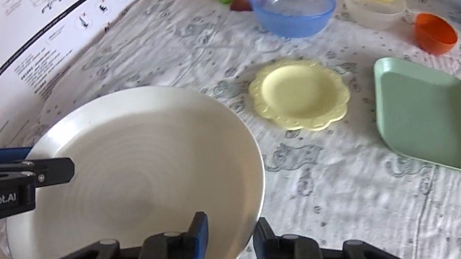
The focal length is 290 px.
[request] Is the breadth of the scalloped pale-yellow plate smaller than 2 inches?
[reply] no
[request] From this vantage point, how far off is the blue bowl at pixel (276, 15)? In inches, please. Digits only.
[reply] 11.7
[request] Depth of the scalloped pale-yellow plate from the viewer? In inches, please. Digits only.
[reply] 11.3
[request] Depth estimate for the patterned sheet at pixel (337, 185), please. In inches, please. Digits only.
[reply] 9.0
